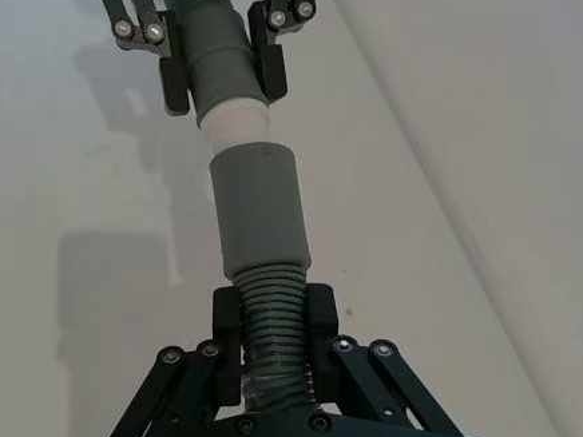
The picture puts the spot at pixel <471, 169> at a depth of 51 centimetres.
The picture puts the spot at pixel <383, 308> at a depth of 39 centimetres.
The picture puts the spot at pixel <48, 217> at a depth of 28 centimetres.
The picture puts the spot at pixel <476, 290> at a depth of 46 centimetres.
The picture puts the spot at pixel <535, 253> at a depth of 48 centimetres.
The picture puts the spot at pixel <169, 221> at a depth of 31 centimetres.
